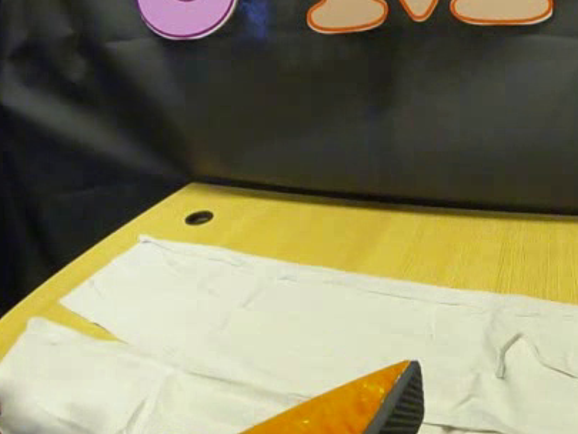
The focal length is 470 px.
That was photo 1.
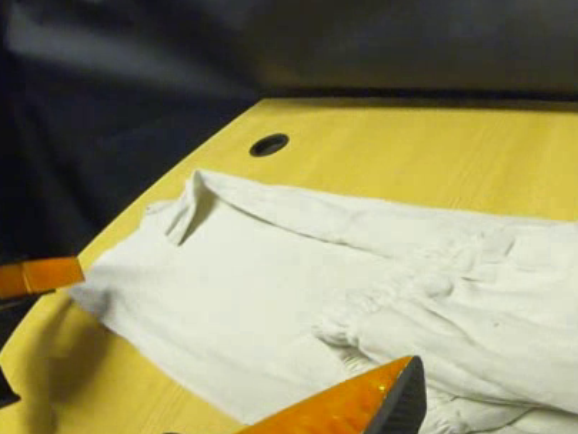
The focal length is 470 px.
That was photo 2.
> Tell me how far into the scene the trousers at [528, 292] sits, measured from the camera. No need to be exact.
About 0.28m.
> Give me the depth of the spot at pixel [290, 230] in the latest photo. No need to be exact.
About 0.44m.
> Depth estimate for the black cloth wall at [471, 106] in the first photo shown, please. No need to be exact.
About 0.60m.
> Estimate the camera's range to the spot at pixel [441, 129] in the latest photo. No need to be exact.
About 0.51m.
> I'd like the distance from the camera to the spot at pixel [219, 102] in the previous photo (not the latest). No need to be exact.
About 0.79m.
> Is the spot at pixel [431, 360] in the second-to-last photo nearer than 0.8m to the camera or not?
Yes.
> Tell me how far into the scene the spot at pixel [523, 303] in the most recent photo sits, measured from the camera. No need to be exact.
About 0.28m.
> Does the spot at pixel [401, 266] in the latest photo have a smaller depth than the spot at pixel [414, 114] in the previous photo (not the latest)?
Yes.
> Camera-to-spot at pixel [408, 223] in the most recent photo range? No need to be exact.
About 0.40m.
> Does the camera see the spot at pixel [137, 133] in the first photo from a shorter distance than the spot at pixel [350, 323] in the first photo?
No.
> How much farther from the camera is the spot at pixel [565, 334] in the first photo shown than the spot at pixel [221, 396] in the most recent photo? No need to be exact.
0.07m.
